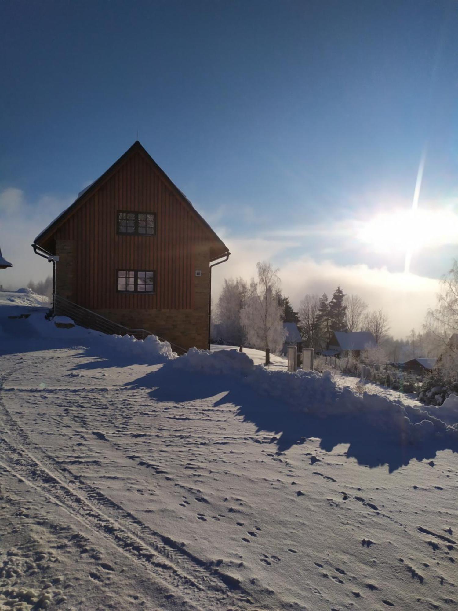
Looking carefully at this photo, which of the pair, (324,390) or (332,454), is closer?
(332,454)

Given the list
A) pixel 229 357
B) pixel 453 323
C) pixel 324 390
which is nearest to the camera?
pixel 324 390

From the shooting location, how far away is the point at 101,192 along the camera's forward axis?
51.5 ft

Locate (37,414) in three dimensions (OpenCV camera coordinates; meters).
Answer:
(-2.79, 1.58, 5.19)

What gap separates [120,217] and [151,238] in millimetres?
1633

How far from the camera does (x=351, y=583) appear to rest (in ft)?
7.49

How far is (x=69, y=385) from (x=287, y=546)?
5.63 meters

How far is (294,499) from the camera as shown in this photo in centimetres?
319

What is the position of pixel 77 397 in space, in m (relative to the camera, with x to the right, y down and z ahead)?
(-2.62, 1.59, 6.18)

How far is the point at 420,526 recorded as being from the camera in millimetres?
2936

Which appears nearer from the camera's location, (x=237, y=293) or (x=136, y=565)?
(x=136, y=565)

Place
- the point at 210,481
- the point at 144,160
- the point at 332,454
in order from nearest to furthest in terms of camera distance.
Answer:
the point at 210,481, the point at 332,454, the point at 144,160

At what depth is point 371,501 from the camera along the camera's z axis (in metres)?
3.24

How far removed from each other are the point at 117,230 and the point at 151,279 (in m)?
2.63

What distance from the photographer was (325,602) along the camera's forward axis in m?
2.13

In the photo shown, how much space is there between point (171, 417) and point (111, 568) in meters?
3.06

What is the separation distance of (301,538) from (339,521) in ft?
1.48

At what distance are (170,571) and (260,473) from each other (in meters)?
1.55

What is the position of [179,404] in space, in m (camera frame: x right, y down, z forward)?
(-0.82, 1.67, 5.99)

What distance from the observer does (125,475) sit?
11.4 feet

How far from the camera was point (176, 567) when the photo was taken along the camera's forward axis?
7.56 ft

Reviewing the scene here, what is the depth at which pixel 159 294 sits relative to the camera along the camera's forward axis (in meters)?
16.2

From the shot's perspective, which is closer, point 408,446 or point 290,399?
point 408,446
